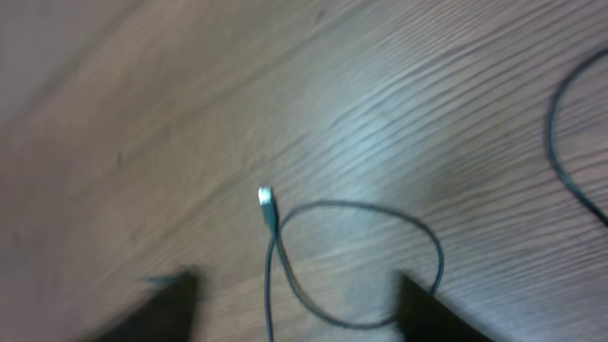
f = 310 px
In terms of distance to the camera, between the spot at (34,220) and the spot at (438,52) the larger belongs to the spot at (34,220).
Depth comparison of the spot at (83,236) and the spot at (341,207): the farther is the spot at (83,236).
From the camera's viewpoint, the closer of the spot at (417,101) and the spot at (318,275) is the spot at (417,101).
A straight line from the spot at (438,52) to the spot at (225,275) would be 0.34 meters long.
